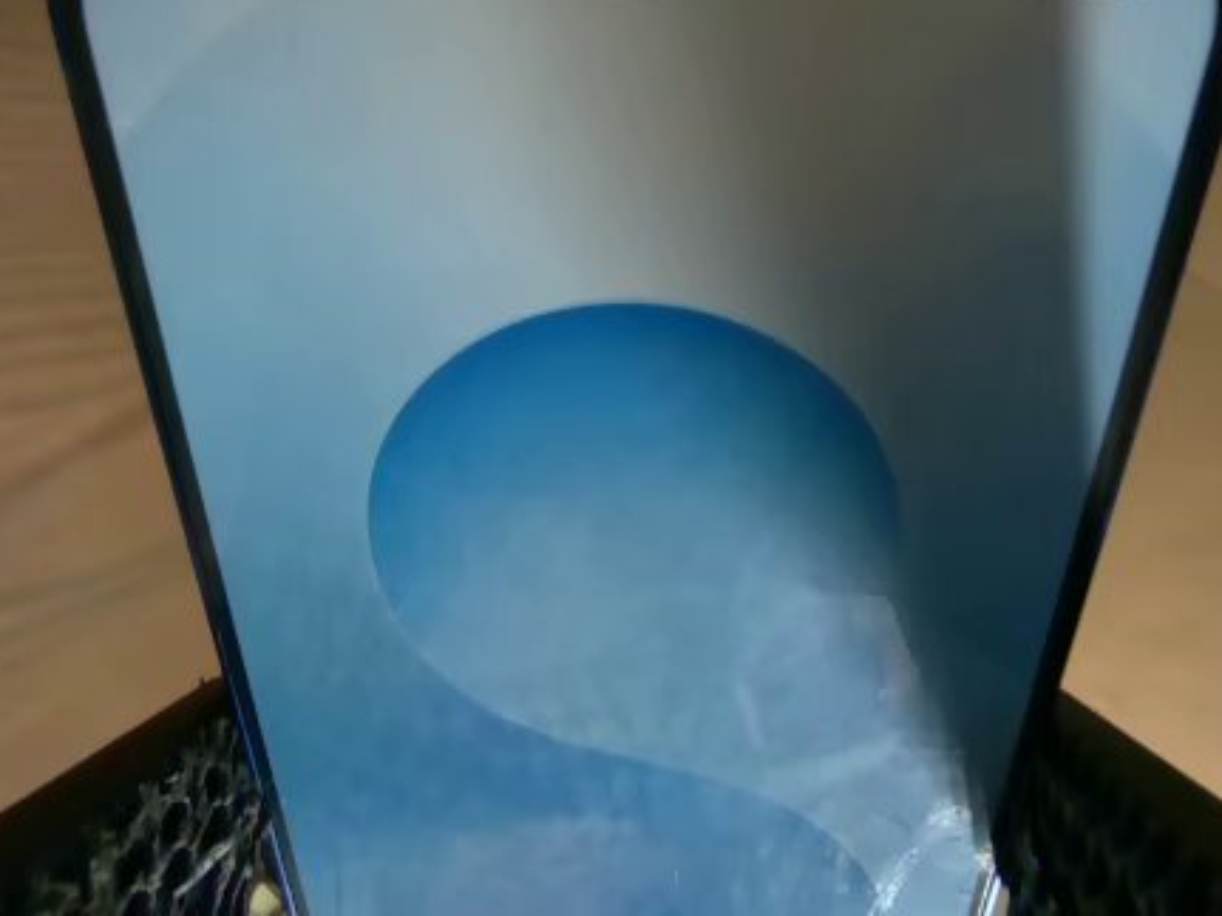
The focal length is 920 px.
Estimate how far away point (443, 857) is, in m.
0.089
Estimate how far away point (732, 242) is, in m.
0.065
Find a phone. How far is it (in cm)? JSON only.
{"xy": [653, 205], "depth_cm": 6.4}
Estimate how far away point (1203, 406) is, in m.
0.805
